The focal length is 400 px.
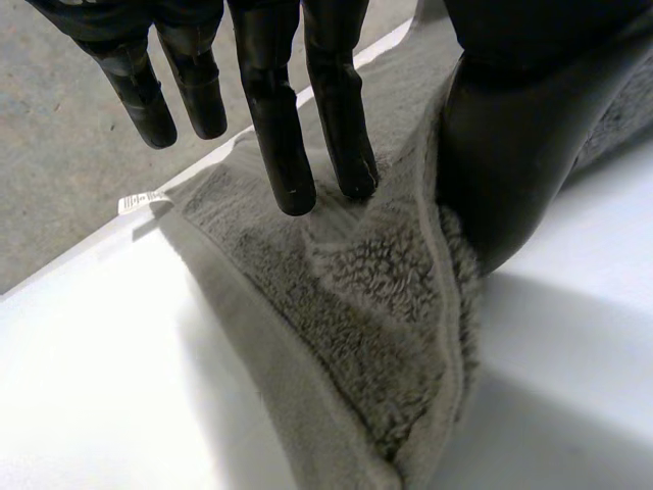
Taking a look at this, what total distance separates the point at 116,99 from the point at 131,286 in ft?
1.040

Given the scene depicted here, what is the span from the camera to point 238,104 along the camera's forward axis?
0.627 meters

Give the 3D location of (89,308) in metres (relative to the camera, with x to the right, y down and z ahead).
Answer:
(-0.211, 0.054, 0.352)

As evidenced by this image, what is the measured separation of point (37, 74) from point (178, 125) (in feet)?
0.565

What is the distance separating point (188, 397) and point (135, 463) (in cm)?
4.2

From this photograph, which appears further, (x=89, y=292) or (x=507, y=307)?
(x=89, y=292)

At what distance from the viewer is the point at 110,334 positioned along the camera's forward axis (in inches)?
12.28

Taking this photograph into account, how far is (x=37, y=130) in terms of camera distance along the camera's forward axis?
1.646 feet

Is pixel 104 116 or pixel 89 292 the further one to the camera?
pixel 104 116

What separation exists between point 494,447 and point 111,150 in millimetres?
571

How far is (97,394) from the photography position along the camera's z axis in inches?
10.38

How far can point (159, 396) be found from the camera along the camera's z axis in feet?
0.813

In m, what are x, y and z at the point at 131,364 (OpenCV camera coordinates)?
(-0.137, 0.081, 0.277)

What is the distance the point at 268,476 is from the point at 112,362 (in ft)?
0.524

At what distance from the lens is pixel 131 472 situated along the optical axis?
0.698 ft

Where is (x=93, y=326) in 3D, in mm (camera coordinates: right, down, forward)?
(-193, 64, 328)

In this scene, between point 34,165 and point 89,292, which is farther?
point 34,165

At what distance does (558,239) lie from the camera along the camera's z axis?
0.254 meters

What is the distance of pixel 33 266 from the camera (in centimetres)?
52.5

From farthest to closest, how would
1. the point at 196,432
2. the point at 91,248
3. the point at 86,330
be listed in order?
1. the point at 91,248
2. the point at 86,330
3. the point at 196,432

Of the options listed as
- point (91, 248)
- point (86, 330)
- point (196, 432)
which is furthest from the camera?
point (91, 248)

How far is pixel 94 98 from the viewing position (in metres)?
0.527

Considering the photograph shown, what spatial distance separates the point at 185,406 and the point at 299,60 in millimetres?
589
